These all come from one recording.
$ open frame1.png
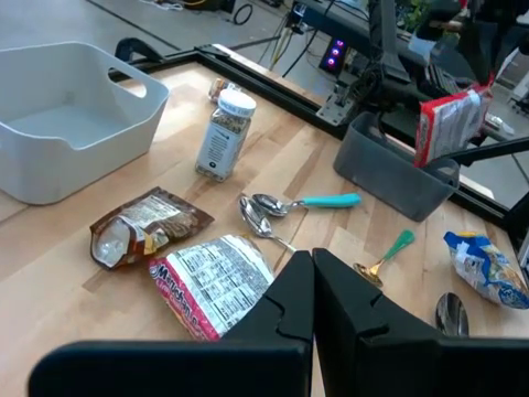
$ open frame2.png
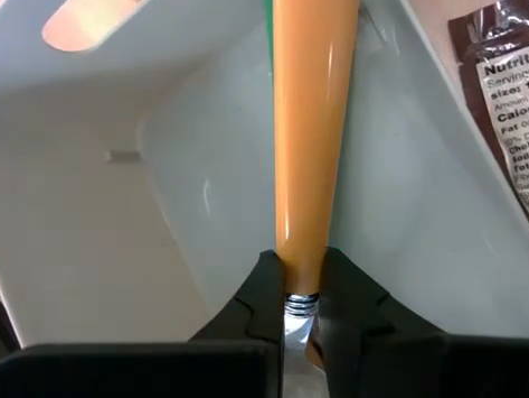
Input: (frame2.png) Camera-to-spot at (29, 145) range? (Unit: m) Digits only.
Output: 0.137
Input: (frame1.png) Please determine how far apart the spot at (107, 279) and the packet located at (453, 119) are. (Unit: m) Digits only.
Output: 0.458
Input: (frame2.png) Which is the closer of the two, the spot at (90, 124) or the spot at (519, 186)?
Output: spot at (519, 186)
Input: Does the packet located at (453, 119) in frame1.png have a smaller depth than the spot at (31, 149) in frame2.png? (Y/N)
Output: N
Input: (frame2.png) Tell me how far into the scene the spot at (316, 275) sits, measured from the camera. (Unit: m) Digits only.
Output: 0.092
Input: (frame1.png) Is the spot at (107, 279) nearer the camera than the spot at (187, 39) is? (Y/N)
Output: Y
